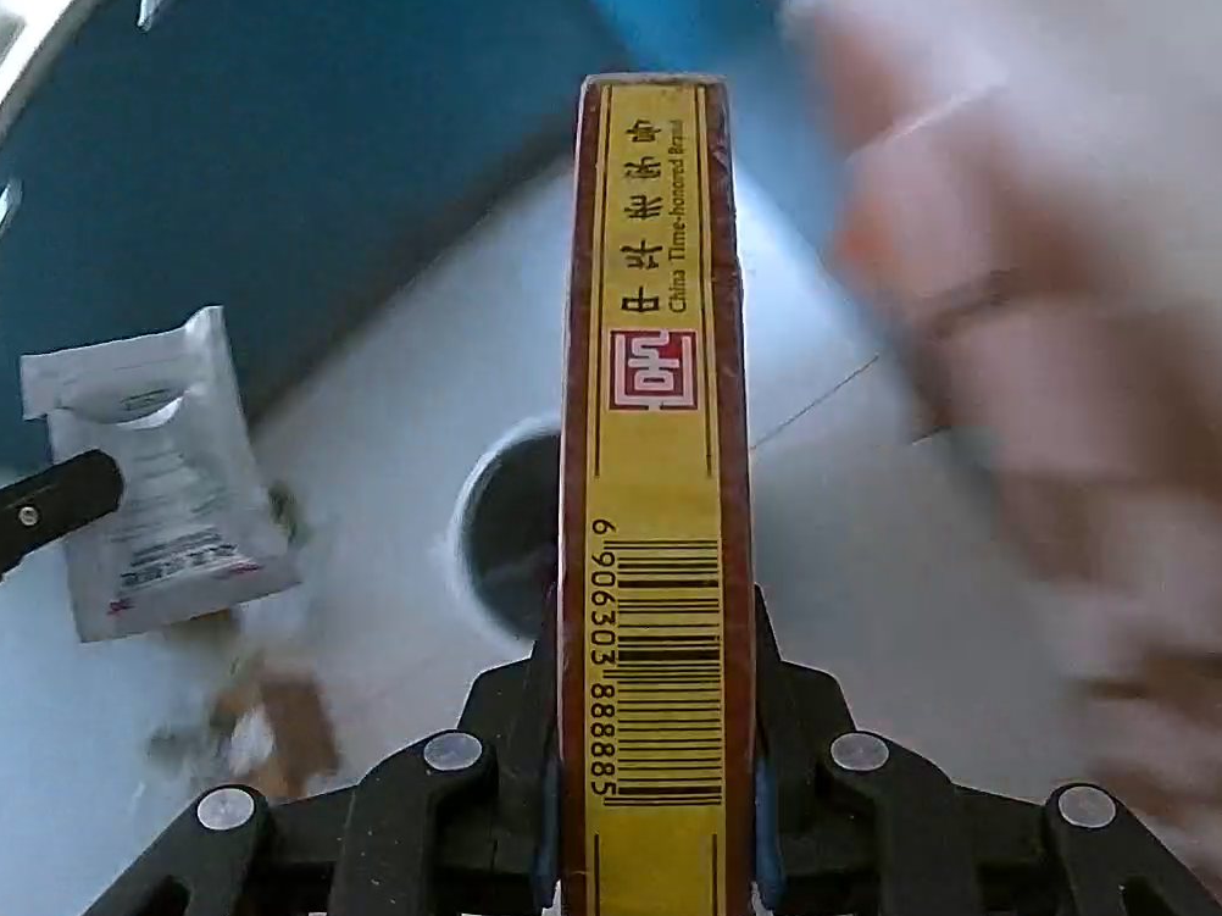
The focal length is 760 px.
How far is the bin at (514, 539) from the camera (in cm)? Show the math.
Actual size ≈ 20.3 cm
Opposite edges: (499, 634), (506, 432)
Size in pixels = √((506 - 499)² + (634 - 432)²) = 202 px
Distance from the camera = focal length × actual size / size in pixels = 760 × 20.3 / 202 = 76.4 cm
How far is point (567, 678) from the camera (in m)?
0.08
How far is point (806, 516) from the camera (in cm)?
84.2
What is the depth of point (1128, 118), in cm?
11.2
